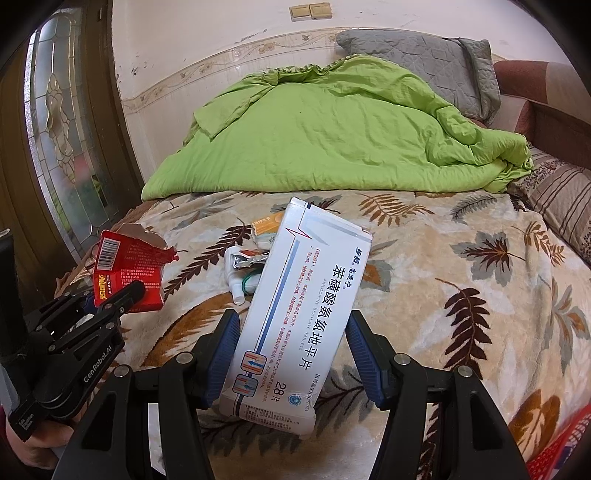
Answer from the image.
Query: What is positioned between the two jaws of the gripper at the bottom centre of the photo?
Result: A white box with printed text
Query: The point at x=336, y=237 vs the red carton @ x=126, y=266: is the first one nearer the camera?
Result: yes
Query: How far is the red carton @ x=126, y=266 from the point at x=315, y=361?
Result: 18.3 cm
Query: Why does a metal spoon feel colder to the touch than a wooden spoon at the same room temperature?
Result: Metal conducts heat away from the skin faster than wood does.
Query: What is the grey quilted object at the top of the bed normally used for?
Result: Resting the head
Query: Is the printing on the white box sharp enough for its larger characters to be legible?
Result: Yes, it is legible
